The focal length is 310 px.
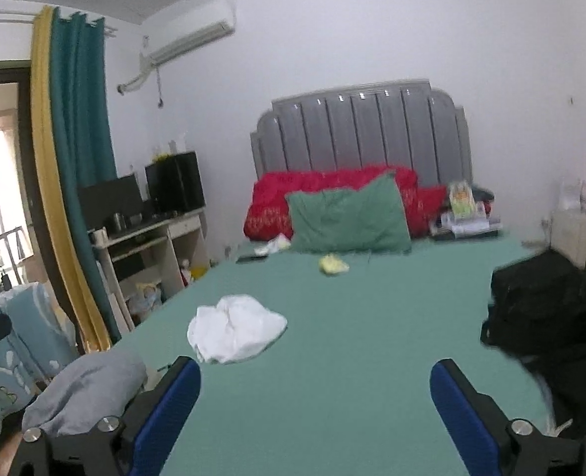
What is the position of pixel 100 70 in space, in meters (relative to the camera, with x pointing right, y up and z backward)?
(-1.374, 1.237, -1.625)

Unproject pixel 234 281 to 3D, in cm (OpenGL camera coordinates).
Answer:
(-24.4, -17.7, -125.6)

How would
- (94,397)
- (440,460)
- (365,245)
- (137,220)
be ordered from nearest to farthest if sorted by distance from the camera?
(440,460) → (94,397) → (365,245) → (137,220)

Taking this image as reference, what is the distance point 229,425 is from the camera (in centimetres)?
47.8

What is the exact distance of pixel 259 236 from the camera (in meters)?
1.730

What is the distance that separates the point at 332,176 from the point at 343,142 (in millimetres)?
299

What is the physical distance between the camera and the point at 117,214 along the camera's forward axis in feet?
5.741

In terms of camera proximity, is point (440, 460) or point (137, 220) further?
point (137, 220)

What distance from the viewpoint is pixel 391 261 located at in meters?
1.166

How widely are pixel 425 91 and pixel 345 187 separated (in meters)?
0.830

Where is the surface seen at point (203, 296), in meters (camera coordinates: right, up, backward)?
(-0.350, -0.220, -1.148)

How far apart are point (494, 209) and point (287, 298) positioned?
1.583 m

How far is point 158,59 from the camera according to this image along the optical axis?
79.21 inches

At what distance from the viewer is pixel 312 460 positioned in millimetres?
370

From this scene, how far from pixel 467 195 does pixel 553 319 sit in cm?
104.0

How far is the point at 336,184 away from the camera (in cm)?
164.6

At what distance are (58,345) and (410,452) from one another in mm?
1322

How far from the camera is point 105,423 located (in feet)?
0.204

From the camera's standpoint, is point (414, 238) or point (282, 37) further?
point (282, 37)

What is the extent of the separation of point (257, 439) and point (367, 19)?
2199mm

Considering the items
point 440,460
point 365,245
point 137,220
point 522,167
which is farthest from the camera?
point 137,220

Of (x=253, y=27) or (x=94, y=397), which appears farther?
(x=253, y=27)

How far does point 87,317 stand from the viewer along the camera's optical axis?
1.481 metres
